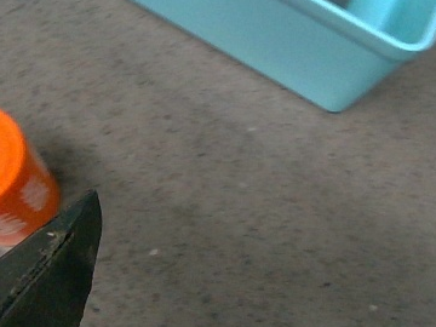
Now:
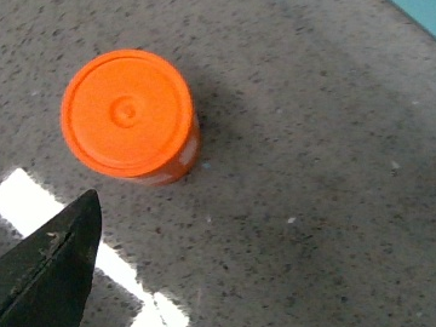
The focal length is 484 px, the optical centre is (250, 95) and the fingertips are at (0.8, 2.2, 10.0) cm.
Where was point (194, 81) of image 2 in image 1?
[48, 142]
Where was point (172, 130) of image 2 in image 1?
[5, 166]
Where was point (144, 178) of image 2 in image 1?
out of view
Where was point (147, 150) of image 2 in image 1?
out of view
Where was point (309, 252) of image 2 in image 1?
[175, 278]
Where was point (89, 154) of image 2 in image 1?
out of view
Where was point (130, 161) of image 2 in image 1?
out of view
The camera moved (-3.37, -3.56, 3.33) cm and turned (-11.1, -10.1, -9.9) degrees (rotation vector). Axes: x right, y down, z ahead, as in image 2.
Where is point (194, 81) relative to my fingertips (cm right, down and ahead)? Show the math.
Same point in image 1: (48, 142)
Lens distortion: small
Corrected for the turn = (48, 142) rotated by (11.1, 10.1, 9.9) degrees = (144, 22)
Parallax in y = 22 − 81 = -59 px
Pixels from centre = 22 − 95 = -73 px
Depth = (focal length × move down − pixels from centre × move ahead) ÷ parallax = (484 × (-3.56) − (-73) × 3.33) ÷ (-59) = (-1723.04 − (-243.09)) ÷ (-59) = -1479.95 ÷ (-59) = 25.1 cm
Right of the camera = (x − centre x) × depth ÷ focal length = (194 − 250) × 25.1 ÷ 484 = -2.9 cm
Down from the camera = (y − centre y) × depth ÷ focal length = (81 − 95) × 25.1 ÷ 484 = -0.7 cm
Offset = (right, down, depth) − fingertips = (-2.9, -0.7, 25.1) − (0.8, 2.2, 10.0) = (-3.7, -2.9, 15.1) cm
Would the fingertips close on that exact spot? no
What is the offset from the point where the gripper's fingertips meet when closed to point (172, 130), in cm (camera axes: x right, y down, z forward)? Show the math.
Same point in image 1: (5, 166)
Lens distortion: small
Corrected for the turn = (5, 166) rotated by (11.1, 10.1, 9.9) degrees = (104, 37)
Parallax in y = 37 − 130 = -93 px
Pixels from centre = 37 − 95 = -58 px
Depth = (focal length × move down − pixels from centre × move ahead) ÷ parallax = (484 × (-3.56) − (-58) × 3.33) ÷ (-93) = (-1723.04 − (-193.14)) ÷ (-93) = -1529.9 ÷ (-93) = 16.5 cm
Right of the camera = (x − centre x) × depth ÷ focal length = (172 − 250) × 16.5 ÷ 484 = -2.7 cm
Down from the camera = (y − centre y) × depth ÷ focal length = (130 − 95) × 16.5 ÷ 484 = 1.2 cm
Offset = (right, down, depth) − fingertips = (-2.7, 1.2, 16.5) − (0.8, 2.2, 10.0) = (-3.5, -1.0, 6.5) cm
Would the fingertips close on that exact spot? no
